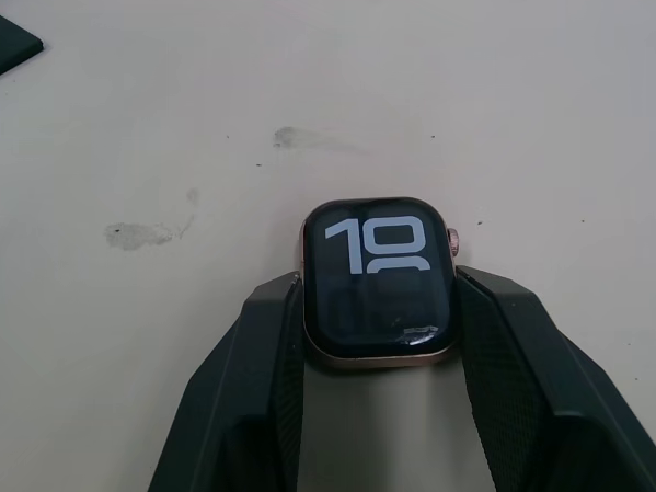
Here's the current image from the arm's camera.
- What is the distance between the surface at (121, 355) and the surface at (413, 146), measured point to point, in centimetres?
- 9.2 cm
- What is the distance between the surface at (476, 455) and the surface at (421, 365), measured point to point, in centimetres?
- 1.9 cm
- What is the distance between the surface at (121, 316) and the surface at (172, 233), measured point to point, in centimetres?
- 2.4 cm
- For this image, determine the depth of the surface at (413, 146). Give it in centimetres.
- 12.4 cm
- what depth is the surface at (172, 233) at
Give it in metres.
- 0.111 m
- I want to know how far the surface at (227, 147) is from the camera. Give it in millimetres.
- 126 mm
